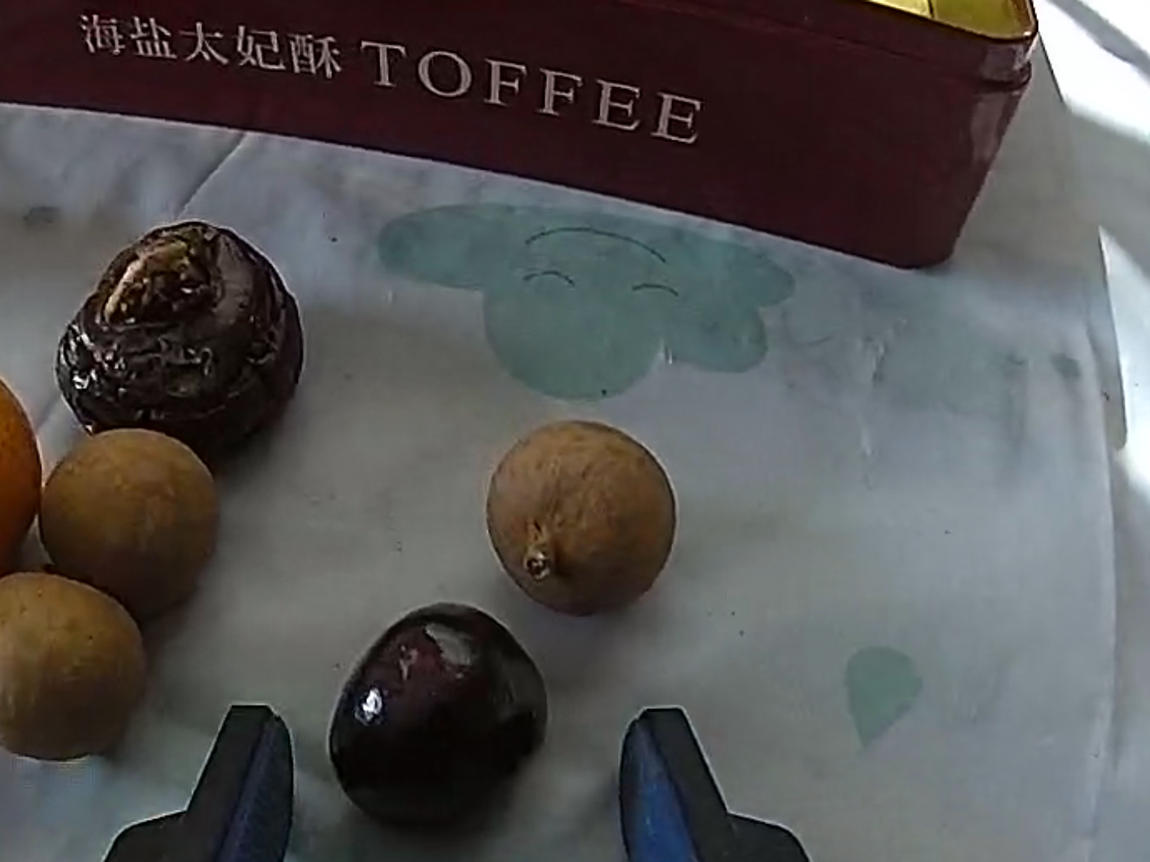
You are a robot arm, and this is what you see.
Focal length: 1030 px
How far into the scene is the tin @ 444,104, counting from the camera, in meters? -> 0.178 m
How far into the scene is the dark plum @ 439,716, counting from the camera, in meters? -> 0.110 m
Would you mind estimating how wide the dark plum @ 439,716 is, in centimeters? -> 2.2 cm
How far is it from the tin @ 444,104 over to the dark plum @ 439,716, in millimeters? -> 115 mm
